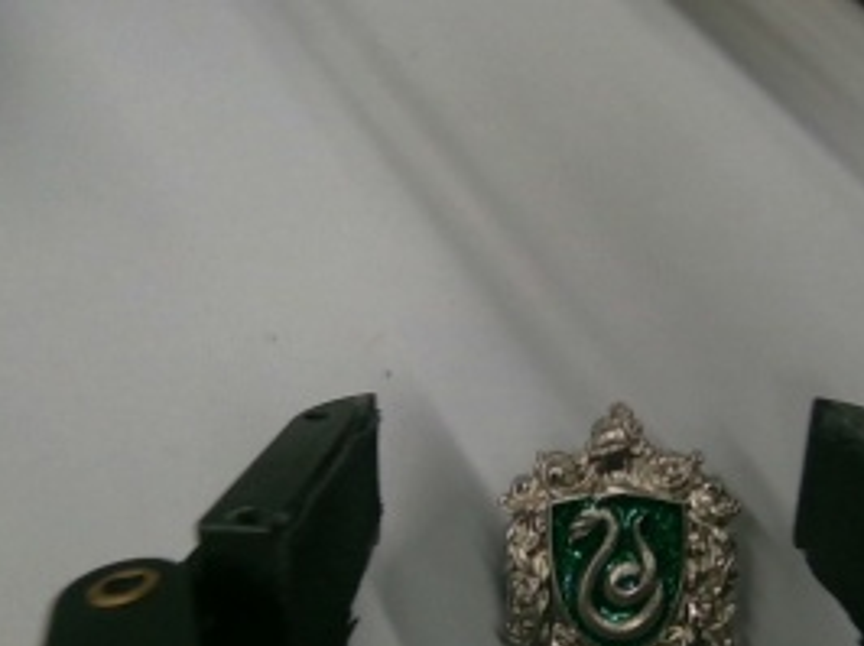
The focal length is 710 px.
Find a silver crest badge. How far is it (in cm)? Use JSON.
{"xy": [618, 537], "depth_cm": 9.9}
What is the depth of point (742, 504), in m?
0.11
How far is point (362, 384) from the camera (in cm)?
12.0
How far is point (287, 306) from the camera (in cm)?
12.6
